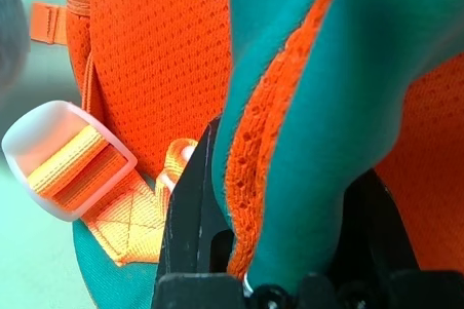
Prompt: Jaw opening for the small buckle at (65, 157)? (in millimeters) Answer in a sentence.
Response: The breadth of the small buckle at (65, 157) is about 37 millimeters.

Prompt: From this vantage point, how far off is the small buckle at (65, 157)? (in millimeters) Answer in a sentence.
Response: The distance from the camera to the small buckle at (65, 157) is 128 millimeters.

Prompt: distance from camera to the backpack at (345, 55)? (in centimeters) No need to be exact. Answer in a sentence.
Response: In camera coordinates, the backpack at (345, 55) has a depth of 6 centimeters.

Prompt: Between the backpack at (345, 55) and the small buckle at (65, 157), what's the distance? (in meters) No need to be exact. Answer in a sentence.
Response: The backpack at (345, 55) and the small buckle at (65, 157) are 0.10 meters apart.

